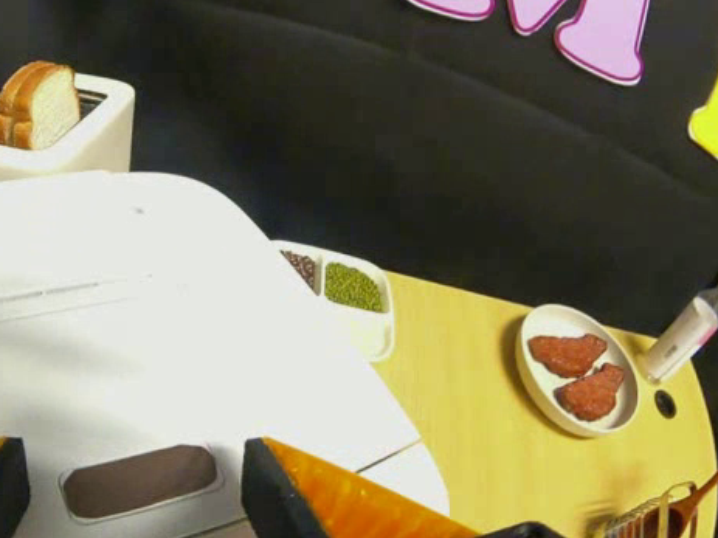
What's the distance to the point at [95, 56] from the camera position, in cm? -> Its depth is about 46.9 cm.
the point at [115, 357] further from lens than the point at [207, 535] -> yes
Check which of the point at [220, 55] and the point at [123, 406] is farther from the camera. -> The point at [220, 55] sits farther back.
